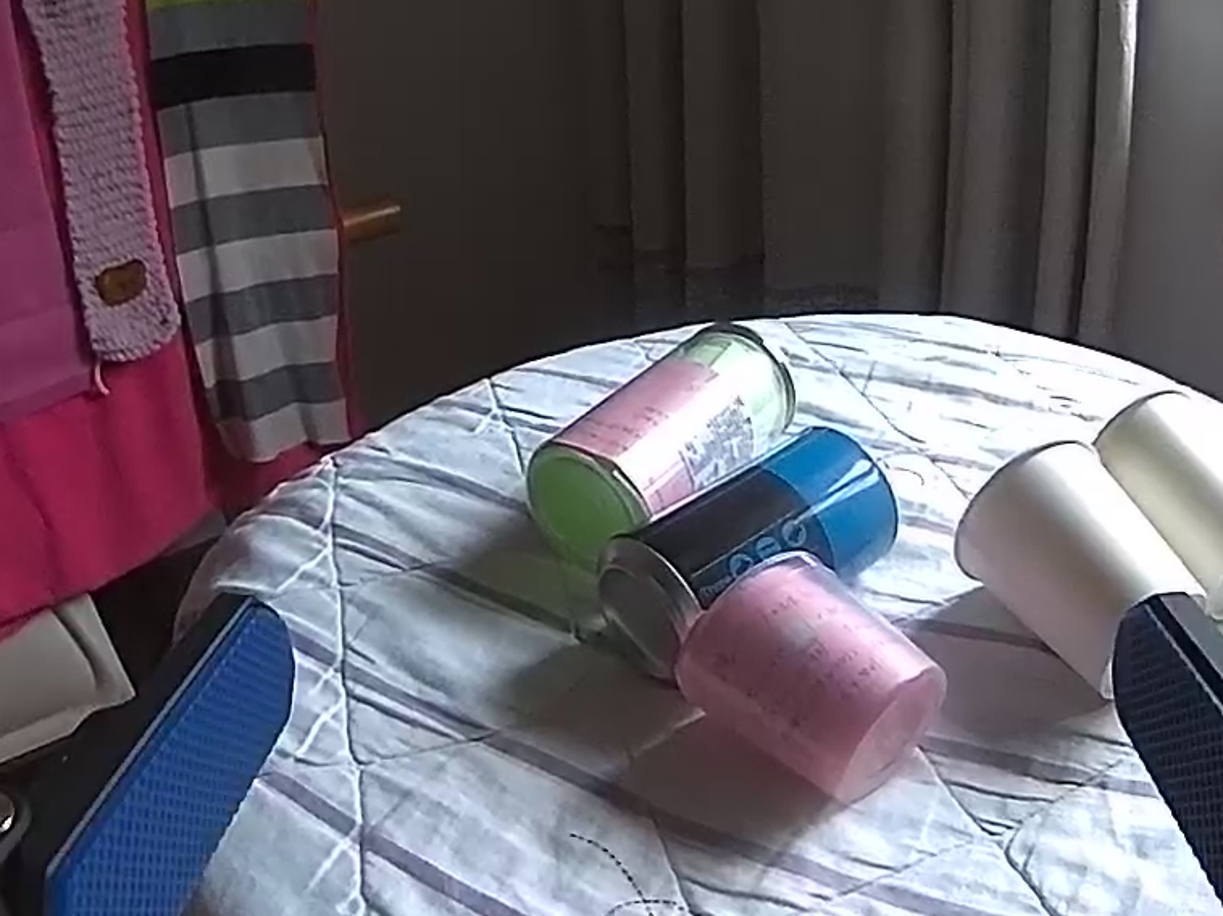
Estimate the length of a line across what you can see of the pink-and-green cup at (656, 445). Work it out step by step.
Actual span ≈ 13.7 cm
Edge pixels: (540, 530), (775, 360)
Span in the image = √((775 − 540)² + (530 − 360)²) = 290 px
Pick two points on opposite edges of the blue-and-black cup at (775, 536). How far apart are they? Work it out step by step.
Actual span ≈ 12.4 cm
Edge pixels: (612, 635), (884, 471)
Span in the image = √((884 − 612)² + (635 − 471)²) = 318 px
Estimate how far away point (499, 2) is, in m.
1.471
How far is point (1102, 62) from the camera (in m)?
0.884
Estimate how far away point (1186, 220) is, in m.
0.947
